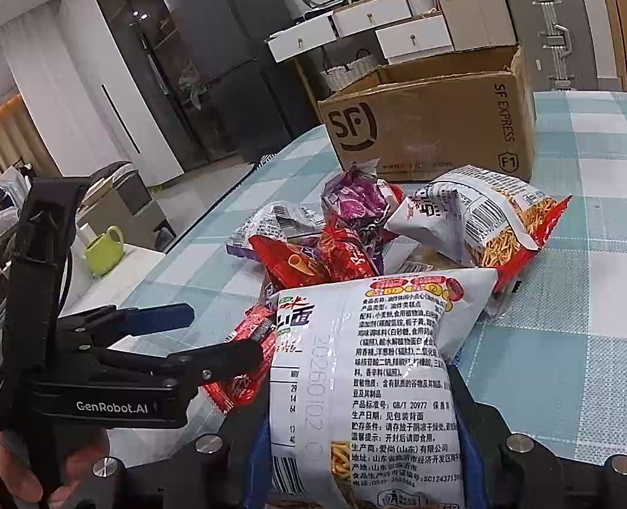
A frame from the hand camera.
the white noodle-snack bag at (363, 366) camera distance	9 centimetres
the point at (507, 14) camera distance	129 centimetres
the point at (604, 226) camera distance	22 centimetres
